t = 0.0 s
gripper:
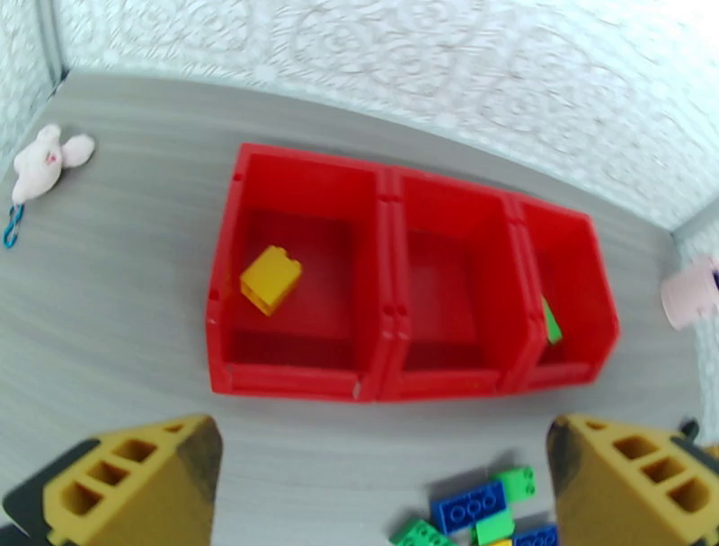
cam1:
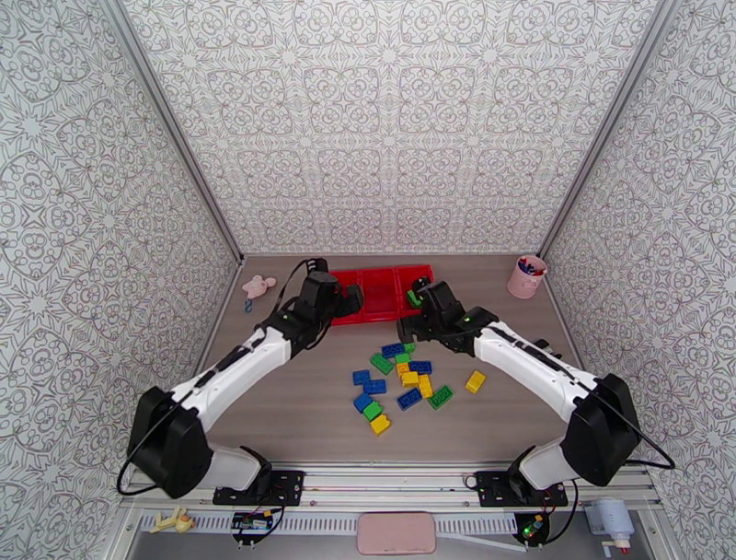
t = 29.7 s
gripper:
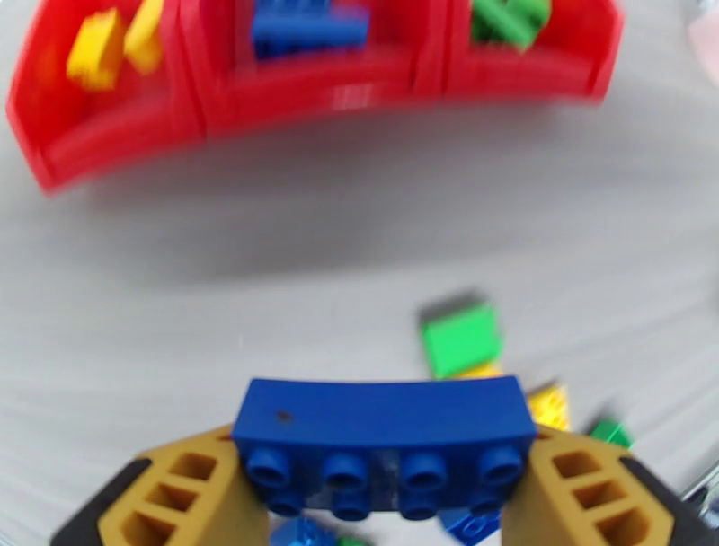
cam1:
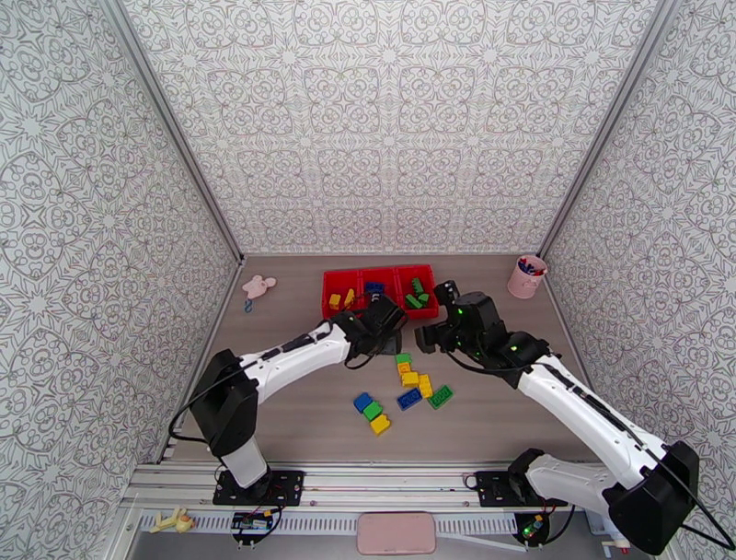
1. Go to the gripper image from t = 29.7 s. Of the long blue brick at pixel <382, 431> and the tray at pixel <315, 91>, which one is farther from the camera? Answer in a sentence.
The tray sits farther back.
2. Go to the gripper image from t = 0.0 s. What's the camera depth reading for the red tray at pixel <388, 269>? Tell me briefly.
0.258 m, roughly.
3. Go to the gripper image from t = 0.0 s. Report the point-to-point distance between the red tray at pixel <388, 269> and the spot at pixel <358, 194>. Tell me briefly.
~0.090 m
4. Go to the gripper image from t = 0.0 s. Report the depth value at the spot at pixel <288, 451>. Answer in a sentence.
The depth is 0.256 m.
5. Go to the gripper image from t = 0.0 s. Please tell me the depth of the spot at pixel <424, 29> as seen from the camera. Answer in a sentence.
The camera is 0.346 m from the spot at pixel <424, 29>.
